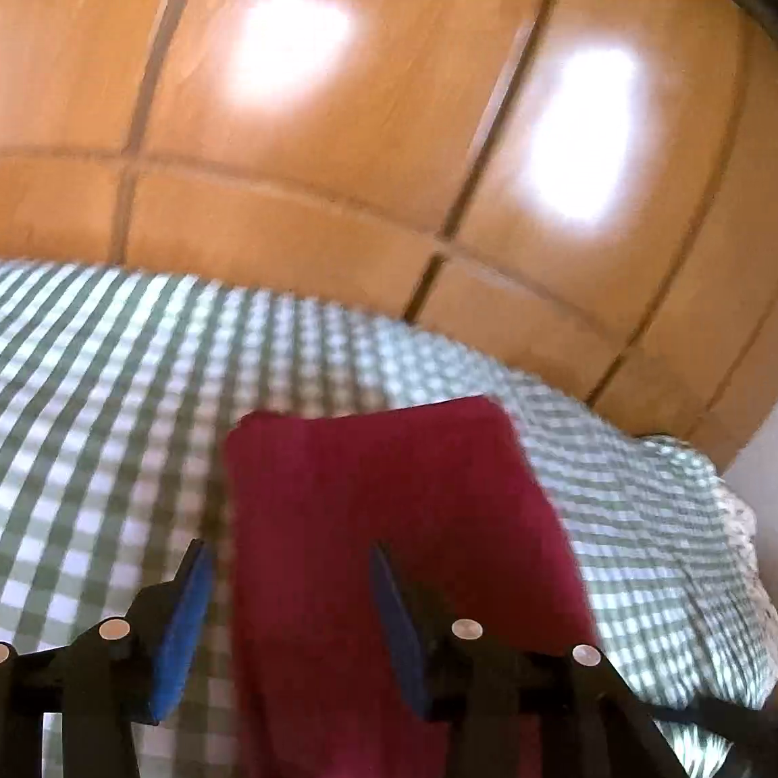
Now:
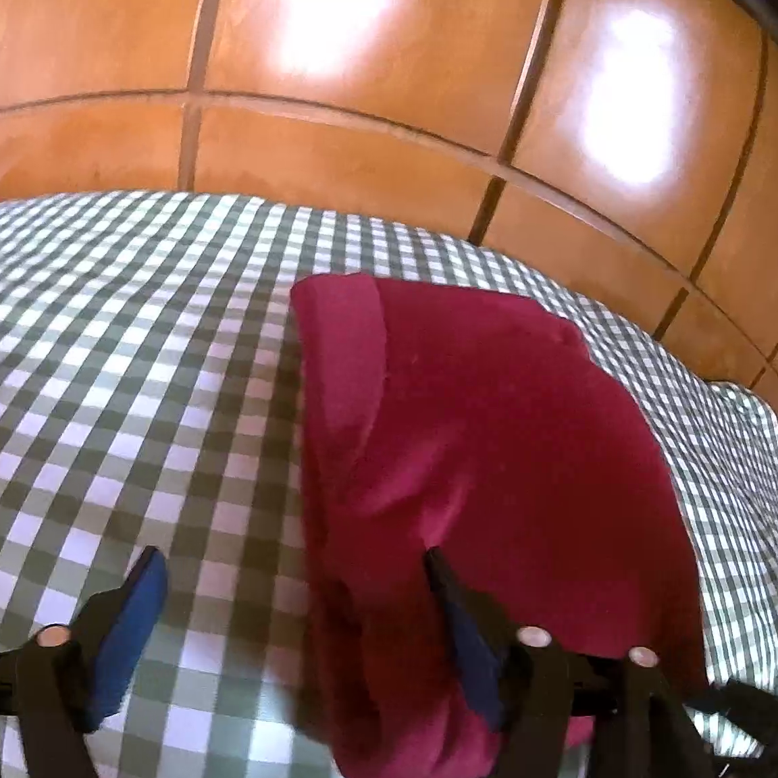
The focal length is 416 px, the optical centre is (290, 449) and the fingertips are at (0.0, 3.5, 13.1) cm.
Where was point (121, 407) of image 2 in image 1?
[68, 521]
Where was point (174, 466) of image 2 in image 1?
[118, 583]
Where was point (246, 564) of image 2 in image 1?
[183, 727]
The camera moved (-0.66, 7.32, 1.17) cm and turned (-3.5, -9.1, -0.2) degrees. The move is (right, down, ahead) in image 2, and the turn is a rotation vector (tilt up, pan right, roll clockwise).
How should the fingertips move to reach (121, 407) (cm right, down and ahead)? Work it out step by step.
Match in image 1: (68, 521)
Lens distortion: too large to triangulate
Estimated depth ≈ 21.1 cm
Right of the camera ≈ -9.1 cm
Down from the camera ≈ -2.2 cm
Offset = (right, down, depth) − fingertips = (-9.1, -2.2, 21.1) − (0.0, 3.5, 13.1) = (-9.1, -5.7, 8.0) cm
Would the fingertips close on that exact spot? no
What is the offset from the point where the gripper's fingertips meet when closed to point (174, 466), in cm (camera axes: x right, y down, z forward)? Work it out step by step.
Match in image 1: (118, 583)
Lens distortion: too large to triangulate
Estimated depth ≈ 19.4 cm
Right of the camera ≈ -5.6 cm
Down from the camera ≈ 0.8 cm
Offset = (right, down, depth) − fingertips = (-5.6, 0.8, 19.4) − (0.0, 3.5, 13.1) = (-5.6, -2.7, 6.3) cm
Would the fingertips close on that exact spot? no
